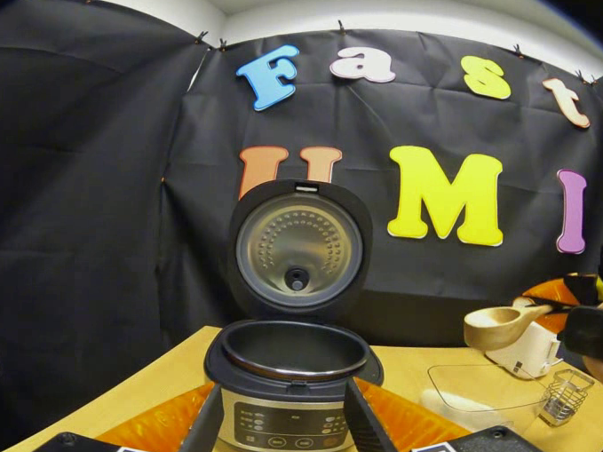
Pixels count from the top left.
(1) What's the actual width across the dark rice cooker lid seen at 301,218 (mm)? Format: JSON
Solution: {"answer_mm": 209}
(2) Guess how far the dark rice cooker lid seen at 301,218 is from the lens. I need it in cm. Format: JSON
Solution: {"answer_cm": 40.7}
